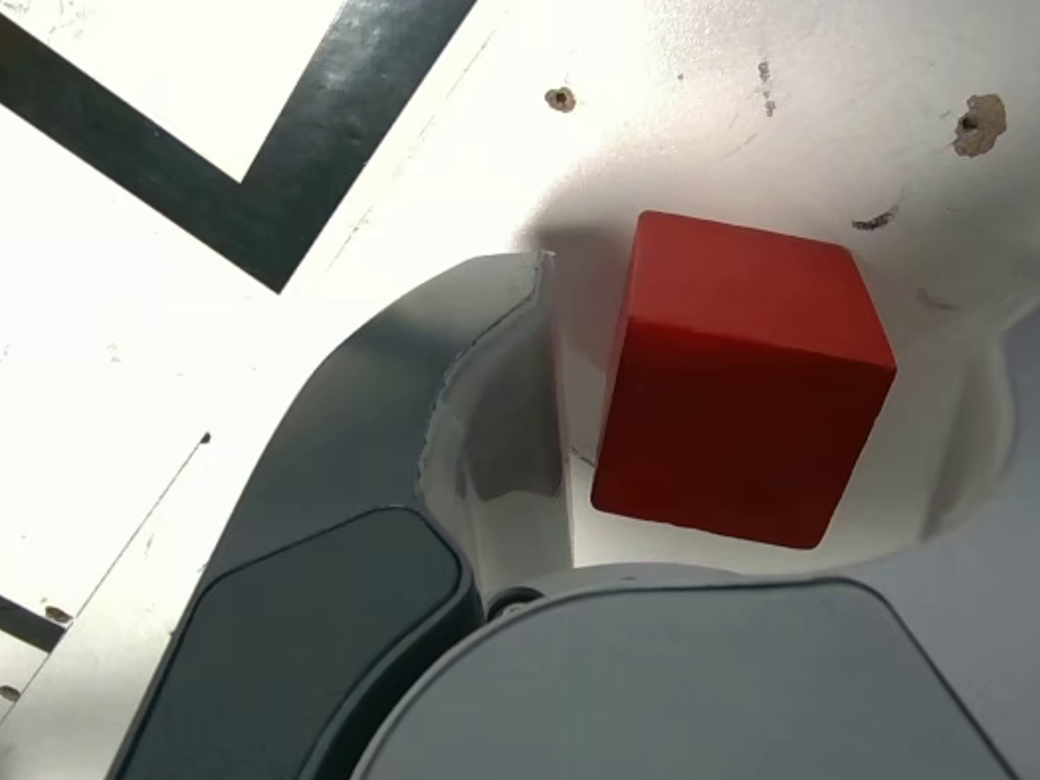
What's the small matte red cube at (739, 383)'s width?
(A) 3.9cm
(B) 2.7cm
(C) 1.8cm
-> (A)
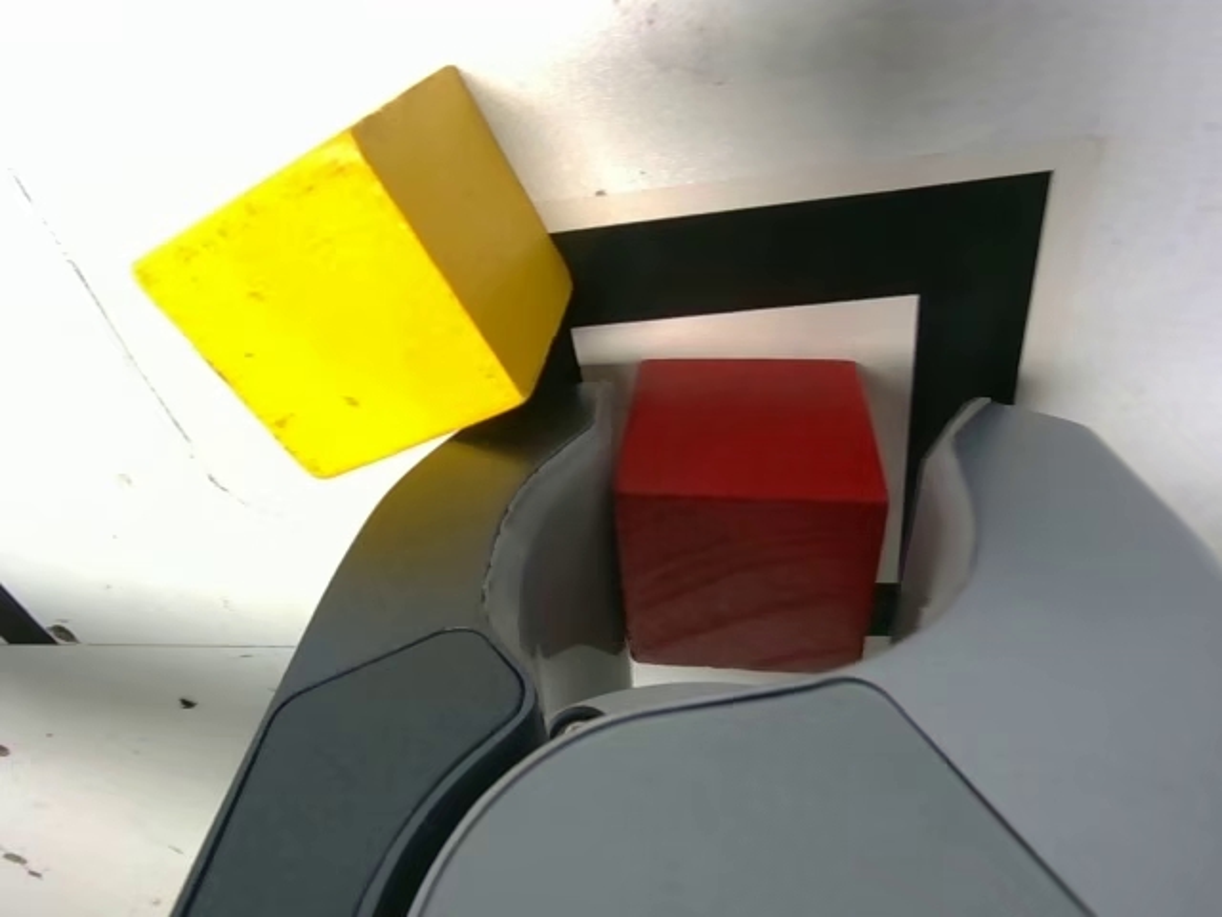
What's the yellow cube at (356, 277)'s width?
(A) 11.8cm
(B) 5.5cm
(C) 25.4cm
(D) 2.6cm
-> (B)
